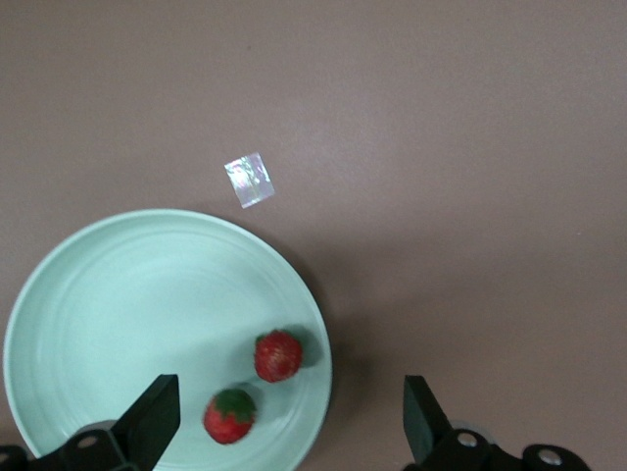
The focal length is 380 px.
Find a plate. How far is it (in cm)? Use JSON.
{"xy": [149, 293], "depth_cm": 24.8}
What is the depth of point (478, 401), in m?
0.259
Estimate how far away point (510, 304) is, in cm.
25.4
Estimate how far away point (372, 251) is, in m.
0.251
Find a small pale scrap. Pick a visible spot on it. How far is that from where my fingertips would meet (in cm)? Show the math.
Where the fingertips would meet: at (292, 383), depth ≈ 16.4 cm
Small pale scrap: at (247, 172), depth ≈ 24.6 cm
Forward = object depth − fingertip depth = 24.6 − 16.4 = 8.2 cm
Right of the fingertips ≈ -3.5 cm
Down from the fingertips ≈ -10.6 cm
Straight-line distance = √(forward² + right² + down²) = √(8.2² + (-3.5)² + (-10.6)²) = 13.9 cm
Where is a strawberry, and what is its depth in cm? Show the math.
Position in the image: (229, 416)
Edges: (212, 398), (247, 433)
Span in pixels = √((247 − 212)² + (433 − 398)²) = 49 px
Actual span ≈ 3.1 cm
Depth = focal length × actual span ÷ span in pixels = 380 × 3.1 ÷ 49 = 24.0 cm
